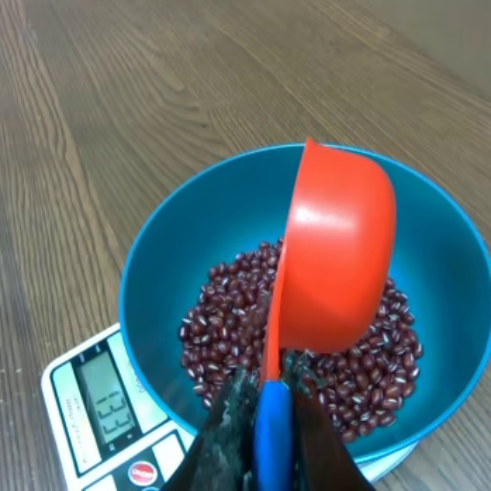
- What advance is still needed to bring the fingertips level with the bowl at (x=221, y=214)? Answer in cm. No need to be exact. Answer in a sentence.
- The approach depth from the fingertips to the bowl at (x=221, y=214) is about 18 centimeters.
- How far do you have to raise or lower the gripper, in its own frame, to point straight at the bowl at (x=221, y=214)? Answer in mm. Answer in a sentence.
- For the arm to point straight at the bowl at (x=221, y=214), its up/down shift in the gripper frame is 30 millimeters down.
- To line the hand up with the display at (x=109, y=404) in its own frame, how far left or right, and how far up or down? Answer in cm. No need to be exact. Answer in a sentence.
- The sideways and vertical offset from the gripper's axis to the display at (x=109, y=404) is 10 centimeters to the left and 13 centimeters down.
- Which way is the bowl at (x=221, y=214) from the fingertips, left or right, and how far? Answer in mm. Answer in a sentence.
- Centering the tool tip on the bowl at (x=221, y=214) calls for a sideways translation of 37 millimeters to the left.
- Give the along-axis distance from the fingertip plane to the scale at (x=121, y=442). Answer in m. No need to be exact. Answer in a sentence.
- Looking down the gripper's axis, the fingertips are behind the scale at (x=121, y=442) by 0.10 meters.
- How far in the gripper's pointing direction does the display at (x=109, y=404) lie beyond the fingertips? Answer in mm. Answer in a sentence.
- The gripper's remaining advance to be level with the display at (x=109, y=404) is 125 millimeters.
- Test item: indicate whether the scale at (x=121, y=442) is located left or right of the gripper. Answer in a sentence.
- Relative to my fingers, the scale at (x=121, y=442) is on my left.
